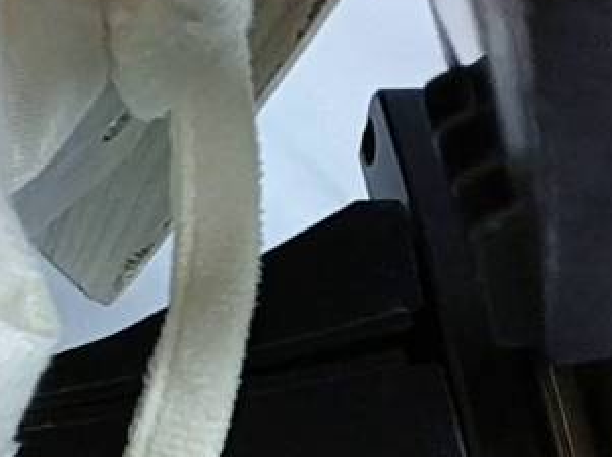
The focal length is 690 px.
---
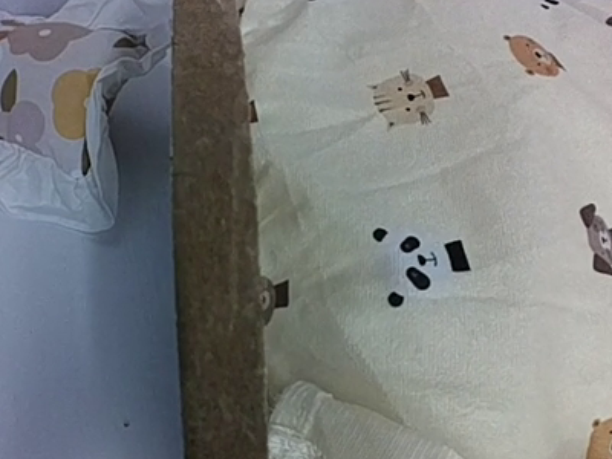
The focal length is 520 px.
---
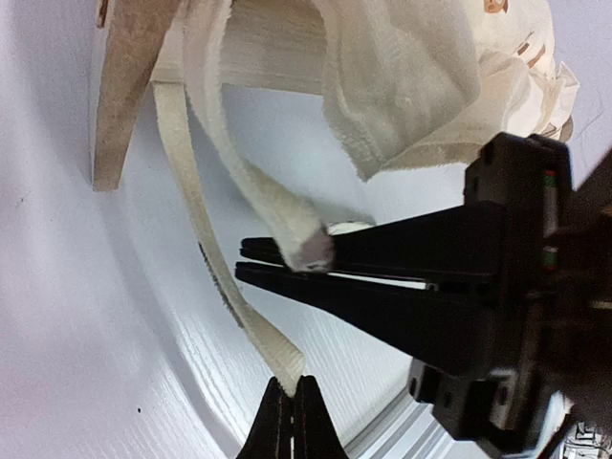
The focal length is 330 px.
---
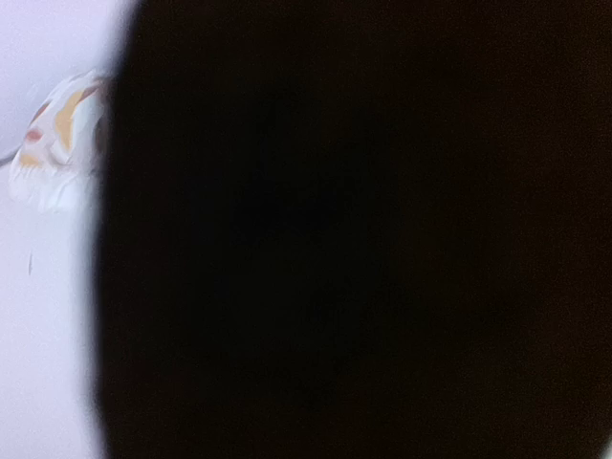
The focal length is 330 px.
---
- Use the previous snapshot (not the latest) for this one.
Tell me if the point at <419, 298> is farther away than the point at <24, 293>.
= No.
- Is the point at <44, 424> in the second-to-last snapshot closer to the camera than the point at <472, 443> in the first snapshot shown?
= No.
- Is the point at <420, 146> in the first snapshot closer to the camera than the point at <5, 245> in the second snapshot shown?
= Yes.
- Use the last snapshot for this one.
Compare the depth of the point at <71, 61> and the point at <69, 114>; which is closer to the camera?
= point at <69, 114>
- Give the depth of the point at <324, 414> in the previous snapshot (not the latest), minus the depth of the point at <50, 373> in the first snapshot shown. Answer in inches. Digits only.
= -1.1
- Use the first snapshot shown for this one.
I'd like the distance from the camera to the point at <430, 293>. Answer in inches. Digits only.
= 3.5
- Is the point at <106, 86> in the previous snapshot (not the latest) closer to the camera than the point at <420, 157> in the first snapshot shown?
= Yes.
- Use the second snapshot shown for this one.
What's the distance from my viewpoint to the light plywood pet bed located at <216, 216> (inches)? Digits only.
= 2.9
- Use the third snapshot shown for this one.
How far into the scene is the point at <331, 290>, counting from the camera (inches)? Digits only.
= 3.5
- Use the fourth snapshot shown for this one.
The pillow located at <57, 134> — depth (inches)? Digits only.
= 10.6
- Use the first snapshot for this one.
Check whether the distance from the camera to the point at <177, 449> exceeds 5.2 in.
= No.
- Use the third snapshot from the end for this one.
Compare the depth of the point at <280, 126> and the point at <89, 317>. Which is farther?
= point at <89, 317>
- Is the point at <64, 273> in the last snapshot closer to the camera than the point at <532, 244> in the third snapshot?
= No.
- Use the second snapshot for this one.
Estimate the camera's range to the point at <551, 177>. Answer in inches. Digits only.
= 7.4
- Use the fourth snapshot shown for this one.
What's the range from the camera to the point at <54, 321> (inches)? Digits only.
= 9.4
